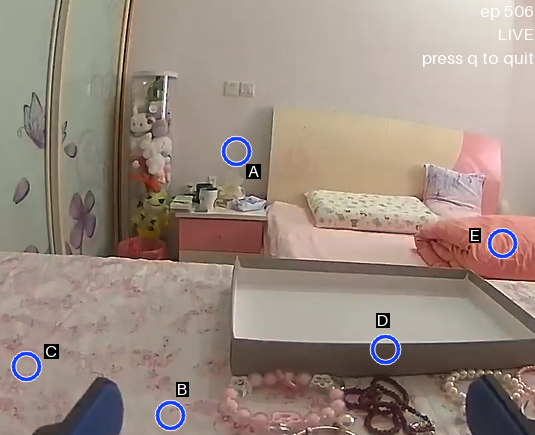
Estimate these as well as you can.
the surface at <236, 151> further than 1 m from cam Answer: yes
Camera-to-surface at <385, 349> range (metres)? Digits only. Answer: 0.32
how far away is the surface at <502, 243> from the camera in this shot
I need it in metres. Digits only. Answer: 1.28
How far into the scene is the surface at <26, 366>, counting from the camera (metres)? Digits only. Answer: 0.30
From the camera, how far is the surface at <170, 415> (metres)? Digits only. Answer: 0.27
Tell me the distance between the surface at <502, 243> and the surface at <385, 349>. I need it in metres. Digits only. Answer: 1.19
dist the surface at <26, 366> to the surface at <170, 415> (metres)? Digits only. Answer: 0.14
